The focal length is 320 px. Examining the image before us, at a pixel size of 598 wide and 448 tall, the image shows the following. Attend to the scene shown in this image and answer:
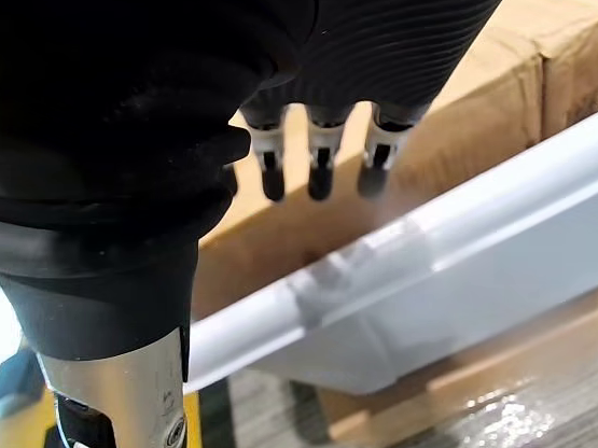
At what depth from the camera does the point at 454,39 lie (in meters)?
0.072

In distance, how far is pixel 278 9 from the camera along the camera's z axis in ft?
0.189

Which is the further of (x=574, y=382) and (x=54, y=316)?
(x=574, y=382)

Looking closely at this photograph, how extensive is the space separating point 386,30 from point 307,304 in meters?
0.174

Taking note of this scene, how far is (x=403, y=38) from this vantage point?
71 millimetres

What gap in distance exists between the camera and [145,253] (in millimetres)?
61

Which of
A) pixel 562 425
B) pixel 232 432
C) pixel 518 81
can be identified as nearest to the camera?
pixel 518 81

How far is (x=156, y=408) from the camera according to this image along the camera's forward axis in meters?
0.085

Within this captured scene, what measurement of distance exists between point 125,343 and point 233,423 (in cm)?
68.5

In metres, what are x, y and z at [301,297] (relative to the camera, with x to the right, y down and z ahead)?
(0.001, 0.049, 0.215)

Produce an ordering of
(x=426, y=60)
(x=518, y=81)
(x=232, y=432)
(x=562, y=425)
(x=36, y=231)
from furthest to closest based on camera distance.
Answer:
1. (x=232, y=432)
2. (x=562, y=425)
3. (x=518, y=81)
4. (x=426, y=60)
5. (x=36, y=231)

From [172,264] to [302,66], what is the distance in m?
0.054

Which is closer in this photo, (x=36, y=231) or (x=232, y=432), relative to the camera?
(x=36, y=231)

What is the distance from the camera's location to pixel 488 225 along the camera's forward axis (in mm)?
201

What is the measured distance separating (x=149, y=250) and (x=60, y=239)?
1.5 centimetres

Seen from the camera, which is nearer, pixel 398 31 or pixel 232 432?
pixel 398 31

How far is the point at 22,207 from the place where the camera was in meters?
0.053

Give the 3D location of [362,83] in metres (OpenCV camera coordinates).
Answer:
(0.016, -0.036, 0.085)

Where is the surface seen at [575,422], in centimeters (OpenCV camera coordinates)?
(36.7, 26.4, 44.5)

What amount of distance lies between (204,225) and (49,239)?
0.028 m

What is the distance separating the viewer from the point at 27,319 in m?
0.065

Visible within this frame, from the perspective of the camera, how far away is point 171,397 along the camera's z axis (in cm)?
8.8

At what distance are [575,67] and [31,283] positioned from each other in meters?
0.244
